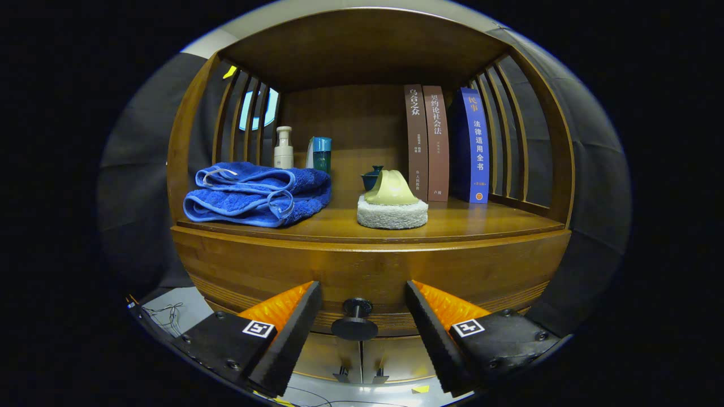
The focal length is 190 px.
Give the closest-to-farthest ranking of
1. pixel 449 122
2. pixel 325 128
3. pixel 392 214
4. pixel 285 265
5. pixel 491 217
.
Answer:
1. pixel 285 265
2. pixel 392 214
3. pixel 491 217
4. pixel 449 122
5. pixel 325 128

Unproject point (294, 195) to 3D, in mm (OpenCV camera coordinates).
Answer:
(-86, -21, 208)

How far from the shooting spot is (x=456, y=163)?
0.360 m

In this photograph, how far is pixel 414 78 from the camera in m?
0.364

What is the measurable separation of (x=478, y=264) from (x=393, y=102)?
496 mm

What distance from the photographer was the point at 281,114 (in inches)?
17.09

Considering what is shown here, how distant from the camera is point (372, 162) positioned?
472 millimetres

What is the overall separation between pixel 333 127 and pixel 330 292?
0.462 metres

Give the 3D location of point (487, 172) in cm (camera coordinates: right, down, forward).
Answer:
(22.1, -8.1, 28.1)

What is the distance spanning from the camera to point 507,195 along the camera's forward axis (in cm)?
27.1

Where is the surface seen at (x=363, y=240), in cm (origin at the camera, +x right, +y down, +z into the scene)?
(-0.3, 2.7, 14.6)

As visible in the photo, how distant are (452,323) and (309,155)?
40.3cm

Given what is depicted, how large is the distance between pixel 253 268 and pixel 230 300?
9.2 cm

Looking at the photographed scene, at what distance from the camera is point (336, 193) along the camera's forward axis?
435mm

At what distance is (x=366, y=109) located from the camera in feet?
1.426

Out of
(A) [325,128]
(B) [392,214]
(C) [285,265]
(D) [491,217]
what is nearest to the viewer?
(C) [285,265]

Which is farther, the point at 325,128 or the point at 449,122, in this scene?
the point at 325,128

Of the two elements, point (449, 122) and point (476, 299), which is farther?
point (449, 122)

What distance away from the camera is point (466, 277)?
0.446 ft

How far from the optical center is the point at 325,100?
1.409ft

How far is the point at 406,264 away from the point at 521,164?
0.906ft

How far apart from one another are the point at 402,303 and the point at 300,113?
1.827 feet

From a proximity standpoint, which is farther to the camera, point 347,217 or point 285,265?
point 347,217
